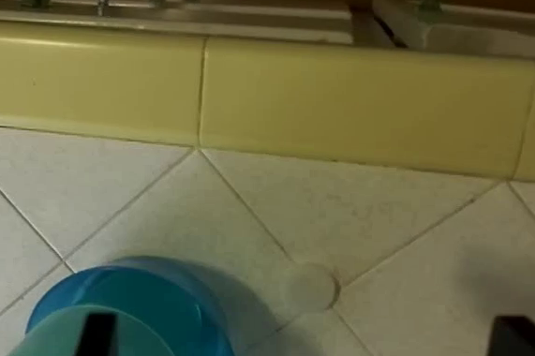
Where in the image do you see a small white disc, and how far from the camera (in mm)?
x=311, y=288, 377 millimeters
